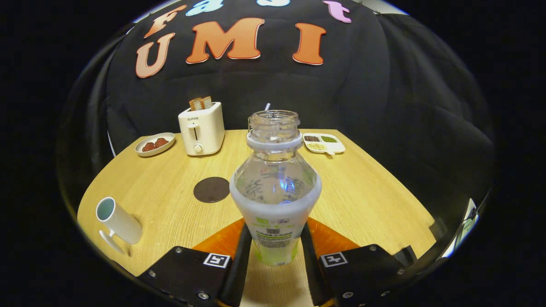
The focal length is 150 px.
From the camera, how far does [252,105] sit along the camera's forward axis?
2.180ft

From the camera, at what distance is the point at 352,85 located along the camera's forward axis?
0.629m

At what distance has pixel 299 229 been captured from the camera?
0.327 ft

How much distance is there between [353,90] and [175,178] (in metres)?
0.870

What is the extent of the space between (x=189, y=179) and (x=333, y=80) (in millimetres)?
760

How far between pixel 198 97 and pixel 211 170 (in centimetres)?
47.0

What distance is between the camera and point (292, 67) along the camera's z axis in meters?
0.580

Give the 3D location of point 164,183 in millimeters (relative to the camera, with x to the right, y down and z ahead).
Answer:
(-286, 87, 317)

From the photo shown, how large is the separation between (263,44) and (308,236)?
76.0 cm

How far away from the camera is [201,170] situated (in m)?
0.383

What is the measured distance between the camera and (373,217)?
24.0 cm

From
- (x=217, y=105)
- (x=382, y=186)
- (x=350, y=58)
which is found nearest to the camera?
(x=382, y=186)

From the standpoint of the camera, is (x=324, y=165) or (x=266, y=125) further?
(x=324, y=165)

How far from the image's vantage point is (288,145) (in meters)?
0.078

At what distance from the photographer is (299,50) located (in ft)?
1.757

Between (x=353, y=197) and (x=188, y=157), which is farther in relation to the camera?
(x=188, y=157)

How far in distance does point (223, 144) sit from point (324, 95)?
21.12 inches

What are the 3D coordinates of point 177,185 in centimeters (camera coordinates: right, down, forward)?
(-24.0, 8.9, 31.7)

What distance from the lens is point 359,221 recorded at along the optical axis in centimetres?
23.5

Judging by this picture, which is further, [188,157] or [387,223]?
[188,157]

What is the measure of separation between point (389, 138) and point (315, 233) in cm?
93.4

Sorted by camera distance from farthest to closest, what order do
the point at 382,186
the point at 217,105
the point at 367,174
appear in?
the point at 217,105
the point at 367,174
the point at 382,186

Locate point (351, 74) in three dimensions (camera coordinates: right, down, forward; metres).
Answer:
(0.400, -0.471, 0.599)
